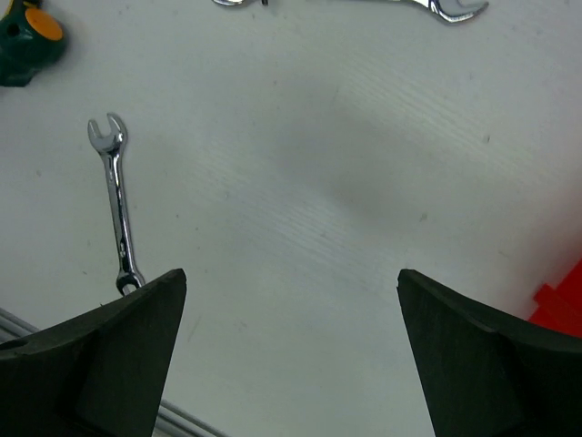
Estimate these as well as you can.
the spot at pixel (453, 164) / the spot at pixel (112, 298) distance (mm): 292
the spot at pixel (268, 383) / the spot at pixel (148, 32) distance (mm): 288
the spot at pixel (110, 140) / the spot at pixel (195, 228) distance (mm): 91
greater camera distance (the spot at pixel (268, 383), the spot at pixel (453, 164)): spot at pixel (268, 383)
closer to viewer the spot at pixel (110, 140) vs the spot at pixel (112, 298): spot at pixel (110, 140)
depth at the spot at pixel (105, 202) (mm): 284
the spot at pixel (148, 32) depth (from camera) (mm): 245
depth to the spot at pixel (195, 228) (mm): 279
